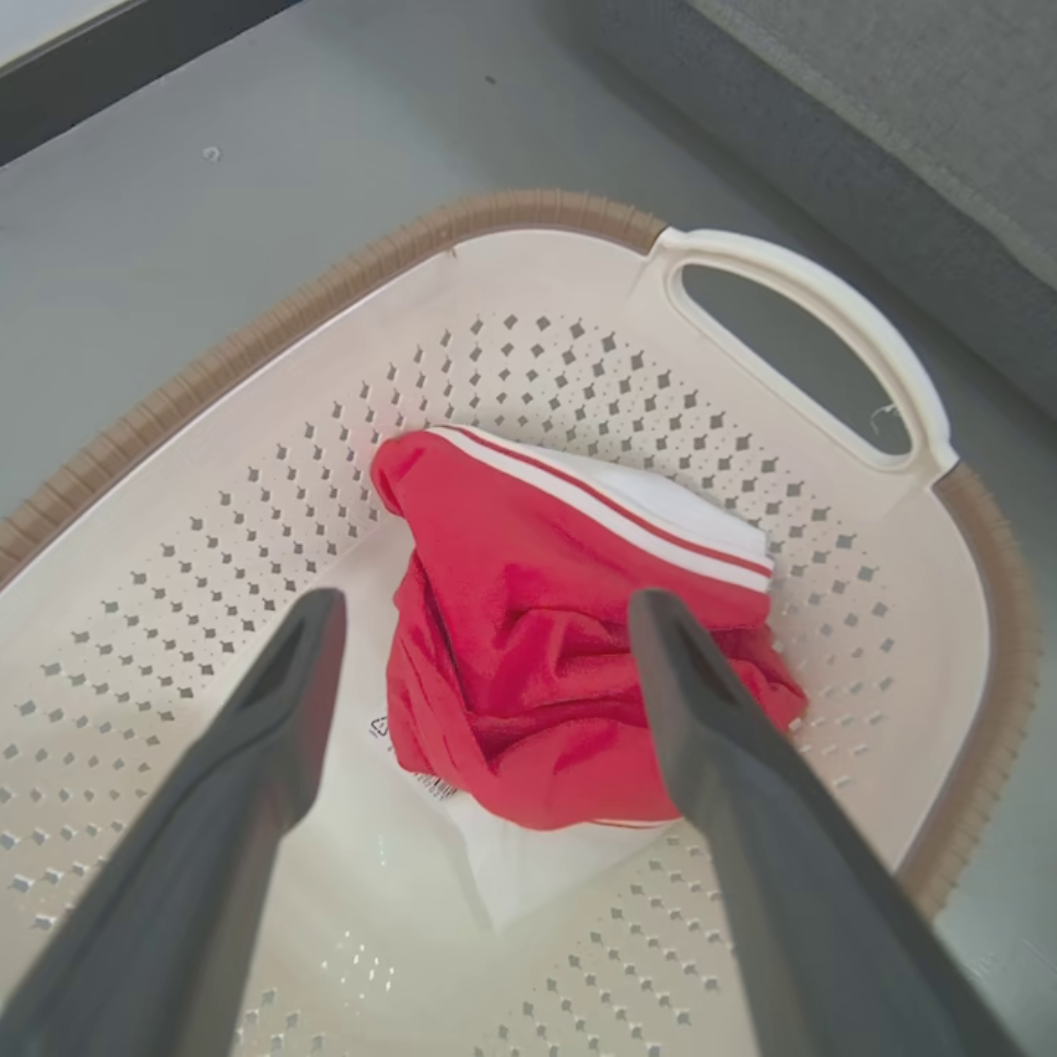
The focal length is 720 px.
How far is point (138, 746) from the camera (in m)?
0.268
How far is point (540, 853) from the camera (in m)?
0.281
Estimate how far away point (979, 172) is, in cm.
27.1
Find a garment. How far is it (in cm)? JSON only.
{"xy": [535, 646], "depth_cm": 23.4}
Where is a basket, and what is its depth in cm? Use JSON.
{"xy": [182, 398], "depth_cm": 18.9}
